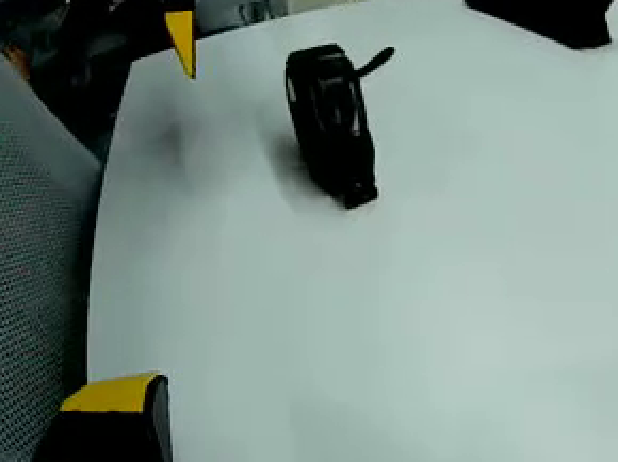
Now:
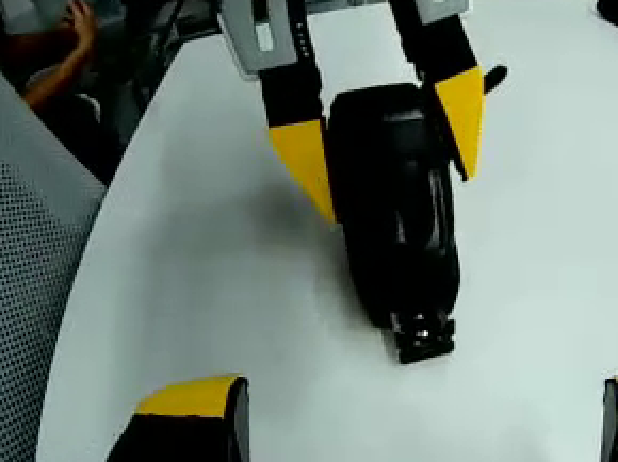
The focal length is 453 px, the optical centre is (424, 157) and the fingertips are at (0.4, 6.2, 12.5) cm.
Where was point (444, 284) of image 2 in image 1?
[371, 151]
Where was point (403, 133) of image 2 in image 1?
[331, 63]
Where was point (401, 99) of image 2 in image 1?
[328, 50]
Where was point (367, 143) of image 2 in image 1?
[317, 70]
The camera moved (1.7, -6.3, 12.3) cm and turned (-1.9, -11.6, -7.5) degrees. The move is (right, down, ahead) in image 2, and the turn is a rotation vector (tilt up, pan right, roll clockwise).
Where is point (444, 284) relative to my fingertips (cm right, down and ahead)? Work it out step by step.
In image 1: (371, 151)
Lens distortion: small
With the camera's turn undone = (371, 151) rotated by (1.9, 11.6, 7.5) degrees = (465, 135)
Shift in y = 135 − 284 = -149 px
Pixels from centre = 135 − 157 = -22 px
Depth = (focal length × move down − pixels from centre × move ahead) ÷ shift = (453 × (-6.3) − (-22) × 12.3) ÷ (-149) = (-2853.9 − (-270.6)) ÷ (-149) = -2583.3 ÷ (-149) = 17.3 cm
Right of the camera ≈ 0.8 cm
Down from the camera ≈ 5.0 cm
From the fingertips = (right, down, depth) − fingertips = (0.8, 5.0, 17.3) − (0.4, 6.2, 12.5) = (0.4, -1.2, 4.8) cm
If I closed now, would that point be between the fingertips? no
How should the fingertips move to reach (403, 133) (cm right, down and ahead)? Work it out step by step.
In image 1: (331, 63)
Lens distortion: small
With the camera's turn undone = (331, 63) rotated by (1.9, 11.6, 7.5) degrees = (437, 44)
Shift in y = 44 − 133 = -89 px
Pixels from centre = 44 − 157 = -113 px
Depth = (focal length × move down − pixels from centre × move ahead) ÷ shift = (453 × (-6.3) − (-113) × 12.3) ÷ (-89) = (-2853.9 − (-1389.9)) ÷ (-89) = -1464 ÷ (-89) = 16.4 cm
Right of the camera = (x − centre x) × depth ÷ focal length = (403 − 424) × 16.4 ÷ 453 = -0.8 cm
Down from the camera = (y − centre y) × depth ÷ focal length = (133 − 157) × 16.4 ÷ 453 = -0.9 cm
From the fingertips = (right, down, depth) − fingertips = (-0.8, -0.9, 16.4) − (0.4, 6.2, 12.5) = (-1.2, -7.1, 3.9) cm
If I closed now, would that point be between the fingertips? no
